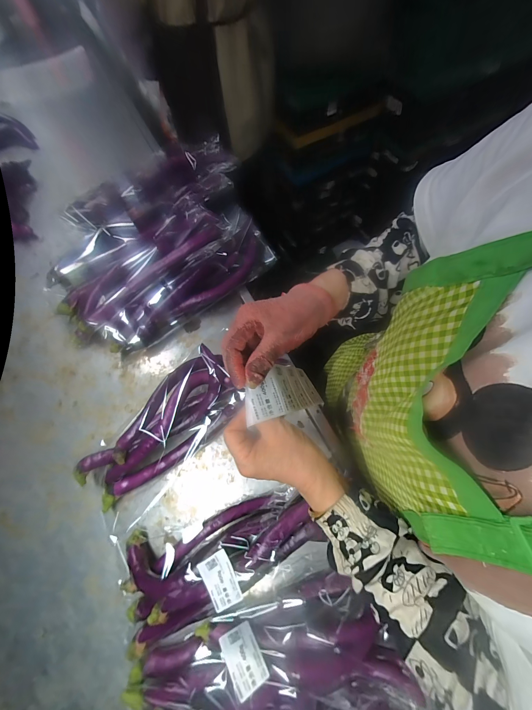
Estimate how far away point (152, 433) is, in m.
0.401
